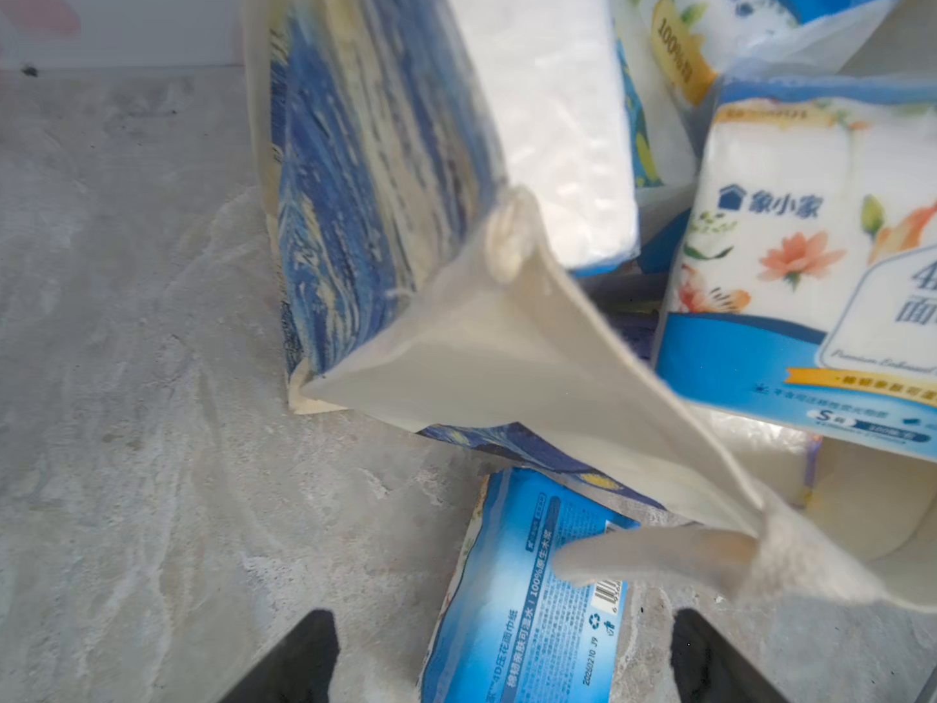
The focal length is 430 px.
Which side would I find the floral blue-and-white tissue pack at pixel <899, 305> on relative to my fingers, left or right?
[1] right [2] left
[1]
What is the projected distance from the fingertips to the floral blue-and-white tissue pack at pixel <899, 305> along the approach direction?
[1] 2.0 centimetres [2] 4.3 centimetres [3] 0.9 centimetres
[2]
